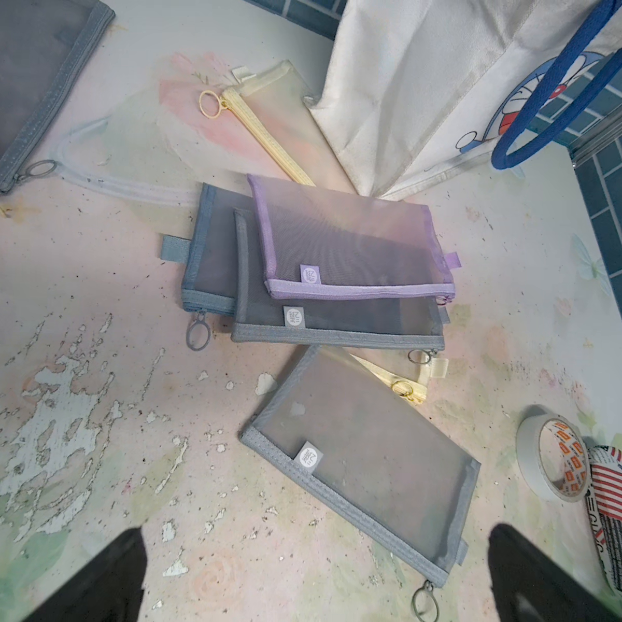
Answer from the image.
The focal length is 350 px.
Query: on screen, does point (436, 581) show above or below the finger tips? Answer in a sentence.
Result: Point (436, 581) appears below the finger tips in the shot.
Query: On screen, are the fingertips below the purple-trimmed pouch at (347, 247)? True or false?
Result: True.
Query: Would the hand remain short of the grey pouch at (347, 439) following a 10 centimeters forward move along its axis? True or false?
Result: true
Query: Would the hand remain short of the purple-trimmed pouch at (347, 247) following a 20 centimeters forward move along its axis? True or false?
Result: true
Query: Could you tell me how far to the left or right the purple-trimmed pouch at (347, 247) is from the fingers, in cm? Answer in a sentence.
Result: Measured left/right from the fingertips, the purple-trimmed pouch at (347, 247) sits 3.1 centimeters right.
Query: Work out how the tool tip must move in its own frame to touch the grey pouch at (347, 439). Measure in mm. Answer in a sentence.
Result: The TCP reaches the grey pouch at (347, 439) after a tool-frame translation of 27 millimeters right, 141 millimeters down and 185 millimeters forward.
